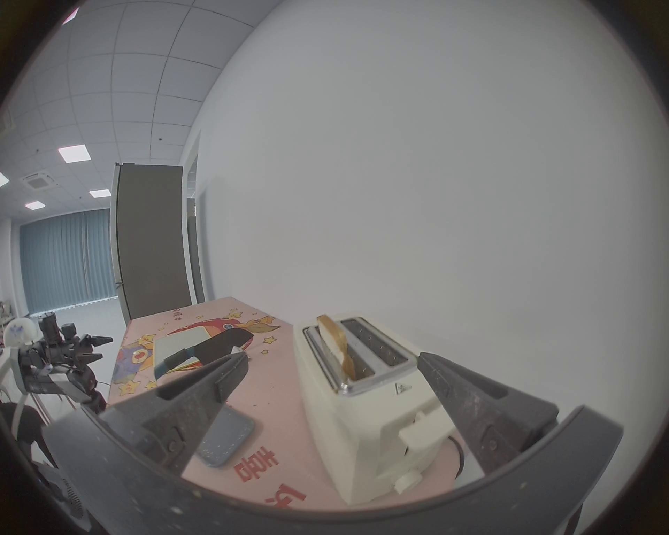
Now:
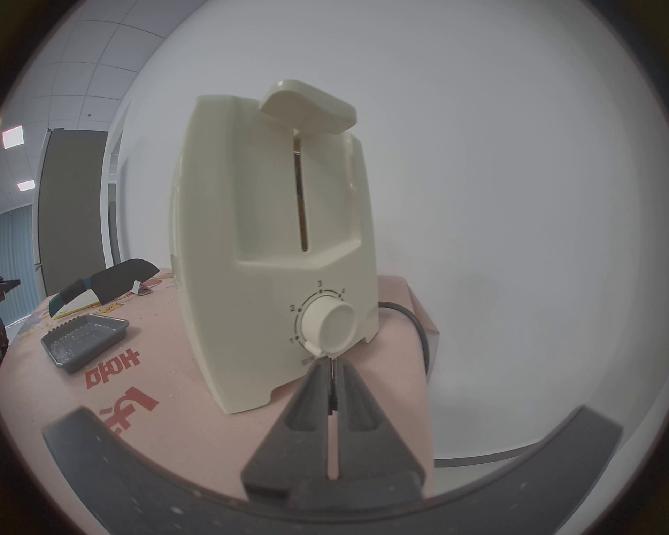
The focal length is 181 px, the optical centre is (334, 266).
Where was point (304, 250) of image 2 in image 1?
[404, 455]
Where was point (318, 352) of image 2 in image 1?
[399, 492]
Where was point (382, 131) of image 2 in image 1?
[477, 248]
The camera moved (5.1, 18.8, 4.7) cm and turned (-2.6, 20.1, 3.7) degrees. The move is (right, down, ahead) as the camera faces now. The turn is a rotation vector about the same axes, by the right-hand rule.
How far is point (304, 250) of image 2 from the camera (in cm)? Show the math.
Match in image 1: (404, 455)
Lens distortion: too large to triangulate
Depth by eye ≈ 10.1 cm
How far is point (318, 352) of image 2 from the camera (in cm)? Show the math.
Match in image 1: (399, 492)
Lens distortion: too large to triangulate
Depth by eye ≈ 8.4 cm
